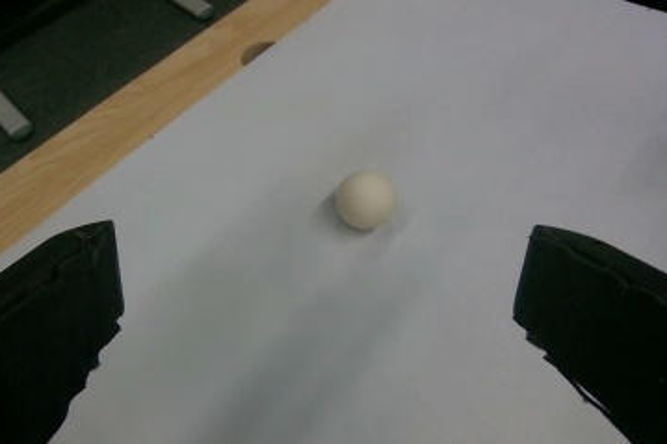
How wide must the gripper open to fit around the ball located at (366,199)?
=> Roughly 4.0 cm.
